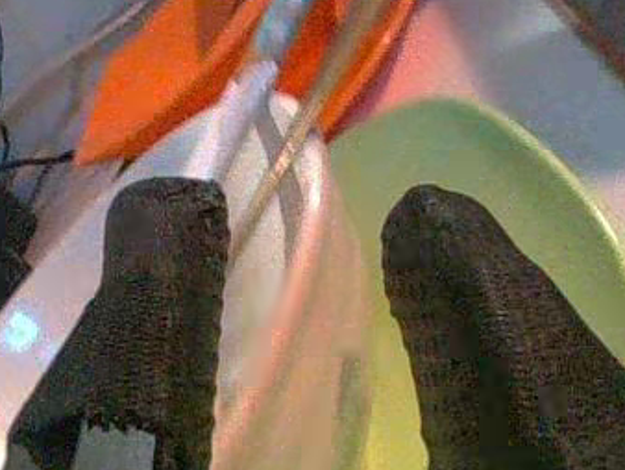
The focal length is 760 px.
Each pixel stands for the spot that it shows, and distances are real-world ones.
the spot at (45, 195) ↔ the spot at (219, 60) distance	35.0 cm.
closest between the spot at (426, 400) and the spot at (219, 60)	The spot at (426, 400).
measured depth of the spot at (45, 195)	57.7 cm.
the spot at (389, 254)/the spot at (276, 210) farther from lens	The spot at (276, 210).
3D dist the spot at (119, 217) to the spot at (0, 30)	51.6 cm.
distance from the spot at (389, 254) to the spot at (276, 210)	4.3 cm.
